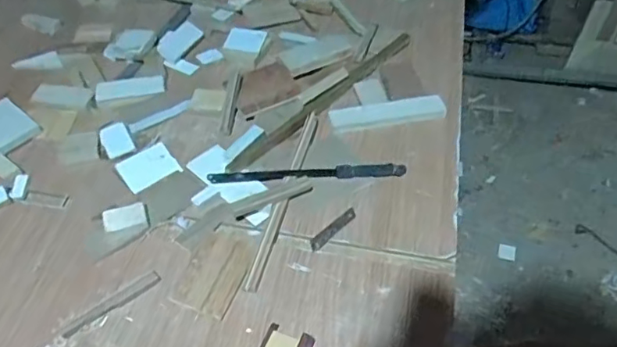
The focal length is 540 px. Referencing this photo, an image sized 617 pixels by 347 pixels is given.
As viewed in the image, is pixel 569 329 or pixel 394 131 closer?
pixel 394 131

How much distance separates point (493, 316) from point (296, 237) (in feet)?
3.064

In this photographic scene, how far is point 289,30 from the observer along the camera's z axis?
106.6cm

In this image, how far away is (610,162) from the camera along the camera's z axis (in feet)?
5.901

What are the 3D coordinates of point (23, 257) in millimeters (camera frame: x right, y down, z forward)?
(-398, 118, 754)

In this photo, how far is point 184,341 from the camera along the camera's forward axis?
0.673 m

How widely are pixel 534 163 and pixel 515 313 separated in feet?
1.809

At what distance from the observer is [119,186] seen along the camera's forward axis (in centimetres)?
81.9

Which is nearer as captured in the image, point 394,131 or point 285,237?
point 285,237

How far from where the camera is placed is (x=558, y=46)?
2.178m

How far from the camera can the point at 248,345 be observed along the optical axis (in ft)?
2.206

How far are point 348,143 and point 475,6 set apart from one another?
4.709ft

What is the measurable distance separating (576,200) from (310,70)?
3.878 feet

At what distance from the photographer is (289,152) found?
870 millimetres

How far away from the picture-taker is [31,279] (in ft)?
2.407

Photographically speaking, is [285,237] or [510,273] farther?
[510,273]

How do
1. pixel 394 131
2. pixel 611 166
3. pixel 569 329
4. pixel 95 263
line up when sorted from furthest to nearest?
pixel 611 166 > pixel 569 329 > pixel 394 131 > pixel 95 263

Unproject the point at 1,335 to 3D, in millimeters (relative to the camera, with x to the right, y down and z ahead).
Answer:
(-388, 205, 680)

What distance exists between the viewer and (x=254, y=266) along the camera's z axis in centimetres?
74.0

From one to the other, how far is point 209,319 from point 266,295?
0.080 meters

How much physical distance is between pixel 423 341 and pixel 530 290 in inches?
39.31

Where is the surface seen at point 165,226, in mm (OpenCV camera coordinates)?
(-205, 76, 775)

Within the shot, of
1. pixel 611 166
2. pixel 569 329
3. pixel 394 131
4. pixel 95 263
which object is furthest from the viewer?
pixel 611 166
